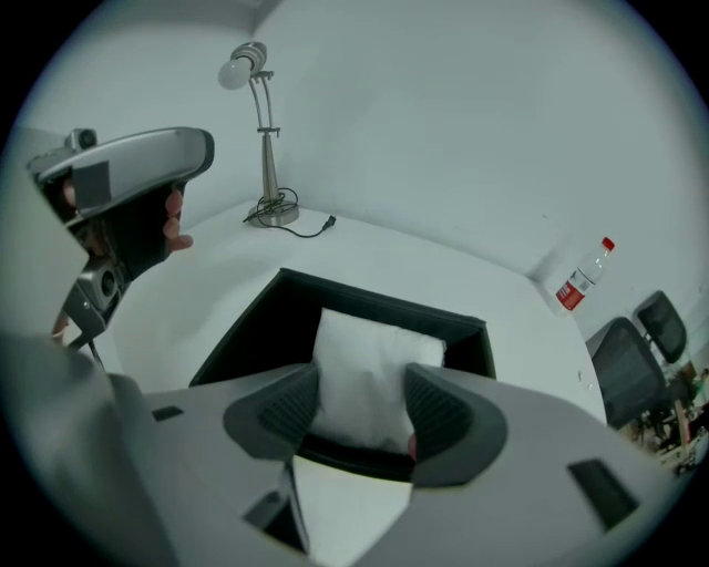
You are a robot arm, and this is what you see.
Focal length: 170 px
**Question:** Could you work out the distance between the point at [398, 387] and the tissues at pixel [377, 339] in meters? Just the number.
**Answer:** 0.037

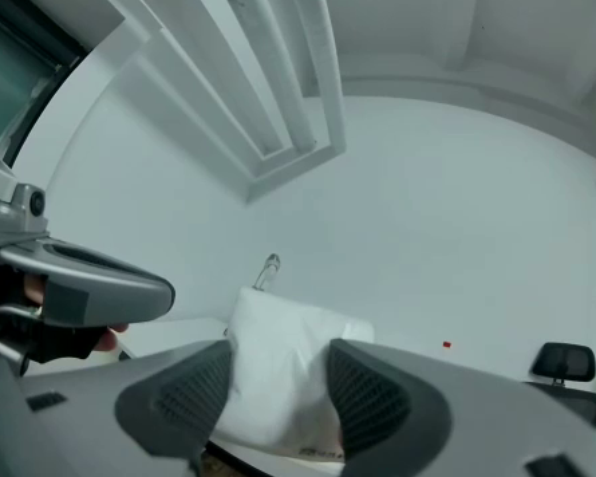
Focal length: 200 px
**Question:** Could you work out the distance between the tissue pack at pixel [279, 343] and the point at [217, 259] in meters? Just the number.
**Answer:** 1.012

